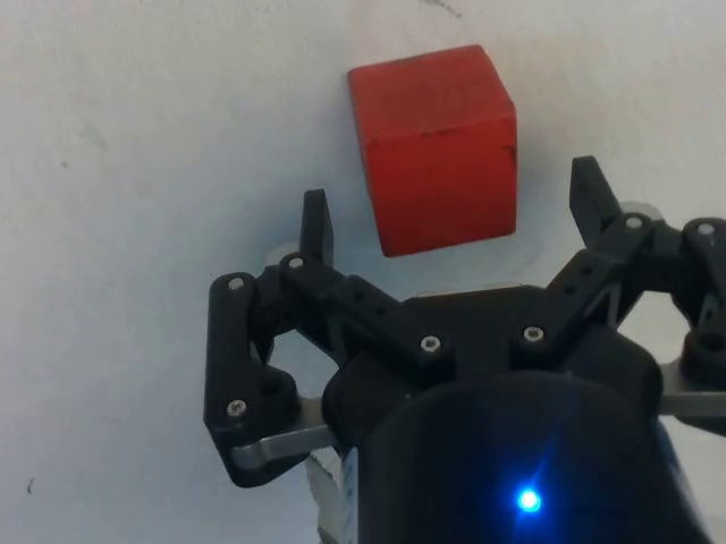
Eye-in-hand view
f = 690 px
The distance between the camera and the spot at pixel x=395, y=91 comes out to 0.231m.
The range from the camera to the spot at pixel x=404, y=108 is 0.223m.
The distance between the lens and the spot at pixel x=396, y=128 is 0.215m.
